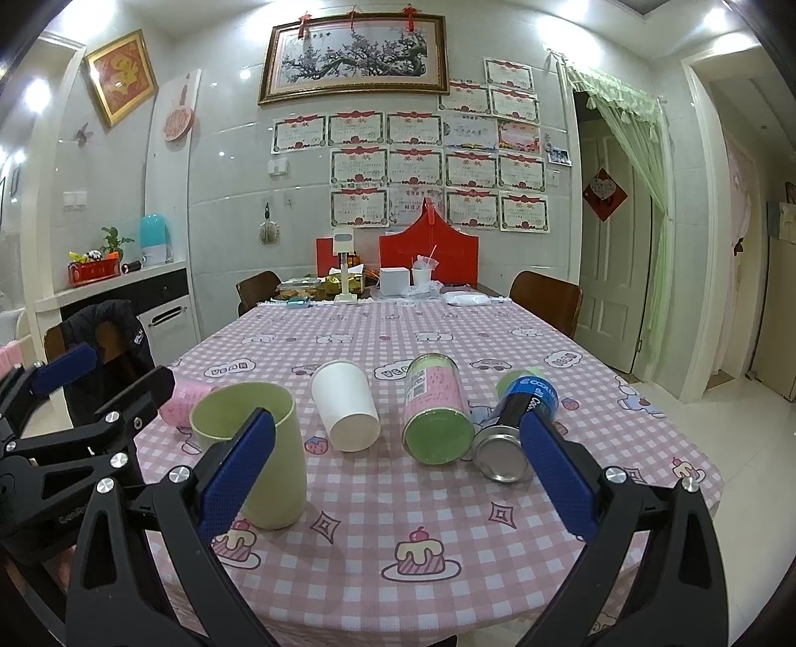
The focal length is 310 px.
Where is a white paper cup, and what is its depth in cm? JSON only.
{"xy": [348, 406], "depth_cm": 28.6}
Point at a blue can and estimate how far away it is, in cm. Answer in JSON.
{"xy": [512, 428], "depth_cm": 22.6}
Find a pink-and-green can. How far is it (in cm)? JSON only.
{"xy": [436, 411], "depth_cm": 25.7}
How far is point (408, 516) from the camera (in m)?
0.21
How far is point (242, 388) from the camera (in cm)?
21.7
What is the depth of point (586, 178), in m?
1.88
